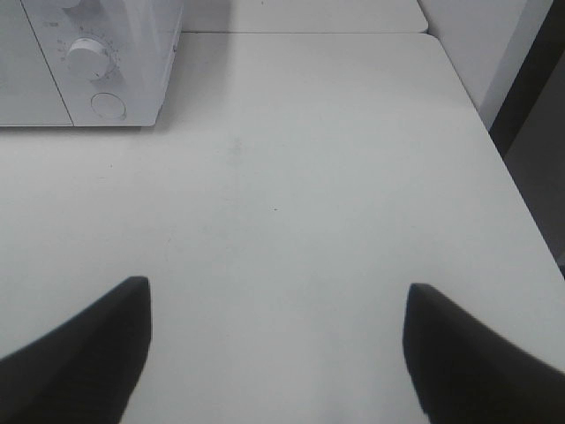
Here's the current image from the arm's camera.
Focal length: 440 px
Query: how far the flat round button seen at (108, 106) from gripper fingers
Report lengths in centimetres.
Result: Approx. 42.7 centimeters
